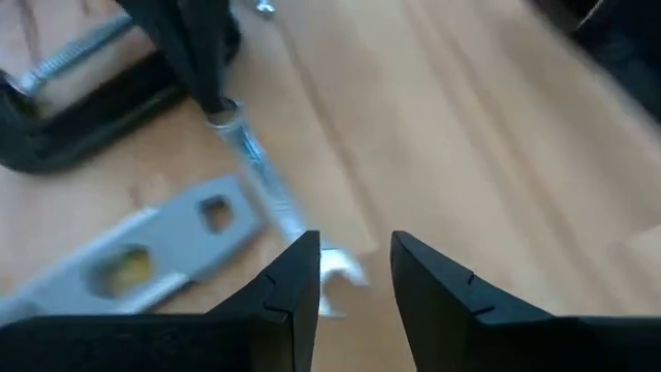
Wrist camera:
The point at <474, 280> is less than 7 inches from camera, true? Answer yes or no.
yes
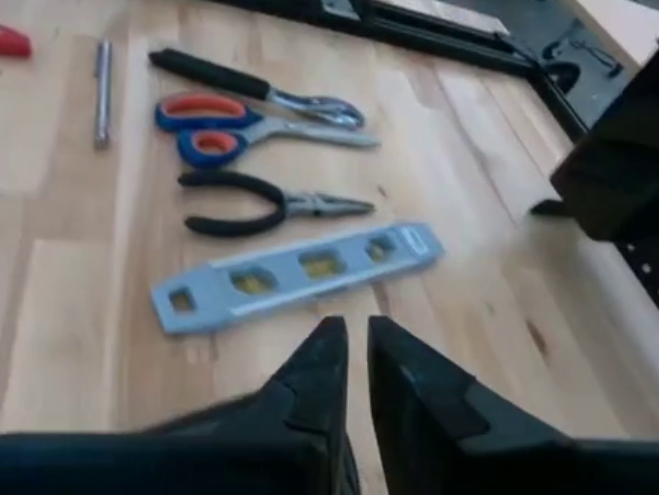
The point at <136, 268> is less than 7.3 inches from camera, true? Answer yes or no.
no
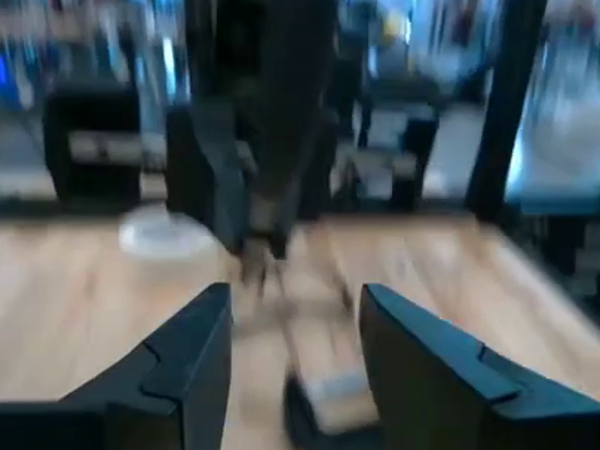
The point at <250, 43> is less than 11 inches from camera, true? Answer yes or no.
yes
